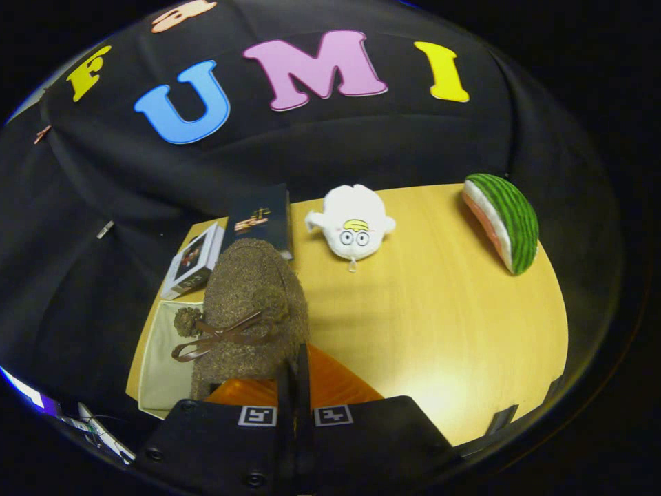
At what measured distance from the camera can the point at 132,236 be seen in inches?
30.09

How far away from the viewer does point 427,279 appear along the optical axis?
1.448ft

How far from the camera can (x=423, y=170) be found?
28.44 inches

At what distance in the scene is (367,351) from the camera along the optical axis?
14.42 inches

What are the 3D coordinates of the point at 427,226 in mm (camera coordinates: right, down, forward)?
(250, -62, 538)

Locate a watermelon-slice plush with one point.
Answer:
(507,220)

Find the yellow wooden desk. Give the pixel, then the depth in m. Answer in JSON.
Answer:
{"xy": [441, 324], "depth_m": 0.367}

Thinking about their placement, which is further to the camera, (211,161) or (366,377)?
(211,161)

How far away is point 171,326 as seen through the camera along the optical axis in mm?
348

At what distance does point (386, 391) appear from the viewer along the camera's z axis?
0.303 meters

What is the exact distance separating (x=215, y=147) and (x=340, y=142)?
0.407 m

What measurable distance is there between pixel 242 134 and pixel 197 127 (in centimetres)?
16.1

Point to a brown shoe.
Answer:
(253,309)

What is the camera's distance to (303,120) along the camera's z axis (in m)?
0.573

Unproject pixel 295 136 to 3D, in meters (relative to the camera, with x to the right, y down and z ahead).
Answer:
(-0.093, -0.398, 0.613)

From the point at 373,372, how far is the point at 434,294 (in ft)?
0.678

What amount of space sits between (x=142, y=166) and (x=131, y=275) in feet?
1.947

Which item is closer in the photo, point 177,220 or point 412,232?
point 412,232

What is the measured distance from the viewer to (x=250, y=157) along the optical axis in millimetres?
652

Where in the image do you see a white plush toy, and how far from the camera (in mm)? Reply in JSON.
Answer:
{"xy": [352, 220], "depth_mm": 466}

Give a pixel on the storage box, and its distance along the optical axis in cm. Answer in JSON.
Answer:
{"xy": [158, 371], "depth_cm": 27.2}

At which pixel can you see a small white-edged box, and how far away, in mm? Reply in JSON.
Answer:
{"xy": [193, 266], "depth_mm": 498}

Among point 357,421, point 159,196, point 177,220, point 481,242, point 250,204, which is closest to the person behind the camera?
point 357,421
